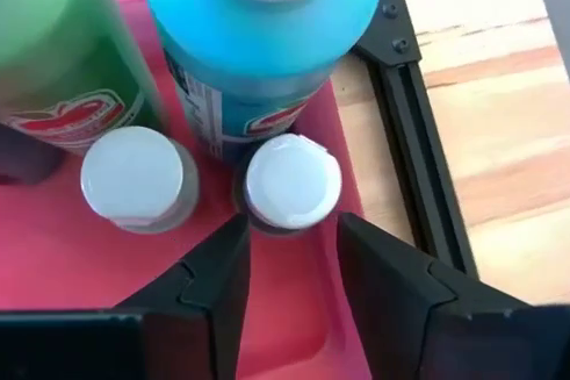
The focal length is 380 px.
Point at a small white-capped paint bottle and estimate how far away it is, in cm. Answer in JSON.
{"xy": [141, 172], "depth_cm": 10.1}
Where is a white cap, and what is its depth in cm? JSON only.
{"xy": [293, 178], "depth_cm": 10.6}
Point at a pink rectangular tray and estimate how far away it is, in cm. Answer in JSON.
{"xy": [6, 246], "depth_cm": 18.5}
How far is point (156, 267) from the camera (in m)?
0.19
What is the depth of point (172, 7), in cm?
6.9
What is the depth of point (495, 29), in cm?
23.5
